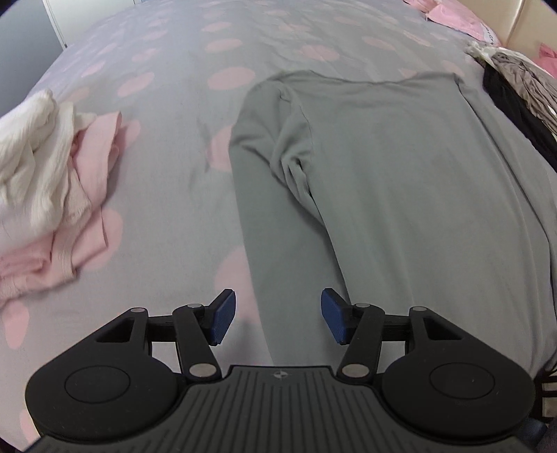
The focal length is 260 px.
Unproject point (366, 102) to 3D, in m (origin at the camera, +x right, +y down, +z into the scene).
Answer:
(0.122, -0.186, 0.322)

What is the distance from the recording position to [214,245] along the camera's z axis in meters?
0.231

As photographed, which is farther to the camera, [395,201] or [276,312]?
[395,201]

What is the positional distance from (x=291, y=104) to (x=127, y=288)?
0.286 meters

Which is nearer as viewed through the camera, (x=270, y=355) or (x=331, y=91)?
(x=270, y=355)

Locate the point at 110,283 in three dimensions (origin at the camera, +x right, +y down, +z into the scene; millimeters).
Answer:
(-167, 49, 213)

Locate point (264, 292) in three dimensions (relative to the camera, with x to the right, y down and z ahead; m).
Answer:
(-0.013, 0.049, 0.214)

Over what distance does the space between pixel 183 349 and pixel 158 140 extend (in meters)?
0.293

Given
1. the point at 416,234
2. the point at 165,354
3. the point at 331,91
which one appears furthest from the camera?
the point at 331,91

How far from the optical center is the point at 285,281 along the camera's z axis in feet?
0.715

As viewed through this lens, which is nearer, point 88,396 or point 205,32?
point 88,396

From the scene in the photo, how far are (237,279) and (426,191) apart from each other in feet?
0.727

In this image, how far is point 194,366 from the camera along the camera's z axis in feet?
0.205

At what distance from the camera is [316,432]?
0.137ft

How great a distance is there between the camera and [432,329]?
81 millimetres

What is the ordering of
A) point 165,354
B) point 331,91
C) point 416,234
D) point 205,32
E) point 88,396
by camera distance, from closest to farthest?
point 88,396 < point 165,354 < point 416,234 < point 331,91 < point 205,32

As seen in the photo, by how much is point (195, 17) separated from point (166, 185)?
0.639 m

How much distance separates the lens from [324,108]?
311 mm

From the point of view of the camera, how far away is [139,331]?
3.00 inches

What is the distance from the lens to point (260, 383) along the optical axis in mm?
57

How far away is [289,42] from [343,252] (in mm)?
431

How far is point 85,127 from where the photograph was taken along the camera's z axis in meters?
0.259

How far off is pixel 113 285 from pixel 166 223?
0.083 metres
